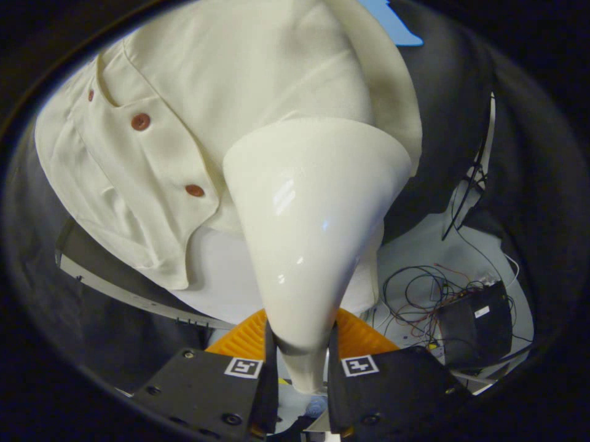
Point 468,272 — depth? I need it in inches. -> Its depth is about 28.7 inches.
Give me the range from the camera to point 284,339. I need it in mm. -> Somewhere near 96 millimetres.
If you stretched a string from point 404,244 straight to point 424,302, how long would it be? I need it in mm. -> Roughly 380 millimetres.
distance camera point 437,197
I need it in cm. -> 78.2 centimetres from the camera.
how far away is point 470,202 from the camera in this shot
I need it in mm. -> That's 890 millimetres.
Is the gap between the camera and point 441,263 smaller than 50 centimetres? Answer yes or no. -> no
